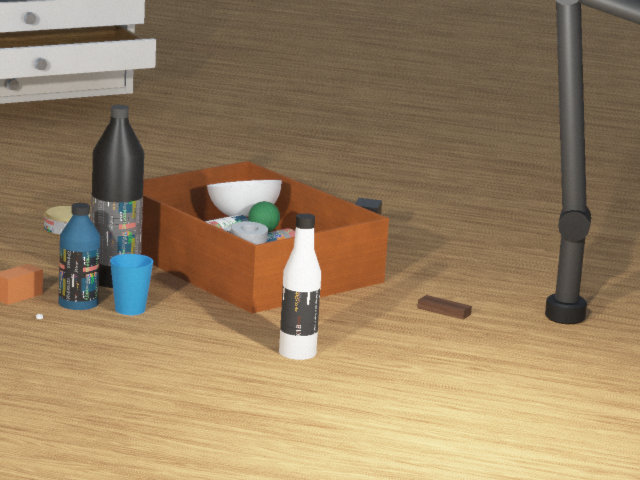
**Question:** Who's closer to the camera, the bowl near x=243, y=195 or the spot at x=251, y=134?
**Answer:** The bowl near x=243, y=195.

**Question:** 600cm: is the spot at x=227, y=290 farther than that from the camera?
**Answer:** No.

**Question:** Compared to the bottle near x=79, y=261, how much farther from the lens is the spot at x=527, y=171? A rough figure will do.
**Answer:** 96cm.

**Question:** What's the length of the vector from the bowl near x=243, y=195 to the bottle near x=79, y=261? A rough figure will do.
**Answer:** 41cm.

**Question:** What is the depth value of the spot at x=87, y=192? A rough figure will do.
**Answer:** 408cm.

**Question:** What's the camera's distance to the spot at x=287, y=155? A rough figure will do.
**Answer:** 441cm.

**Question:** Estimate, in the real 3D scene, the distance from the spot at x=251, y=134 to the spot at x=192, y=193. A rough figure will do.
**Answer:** 71cm.

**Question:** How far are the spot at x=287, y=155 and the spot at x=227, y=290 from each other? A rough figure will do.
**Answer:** 91cm.

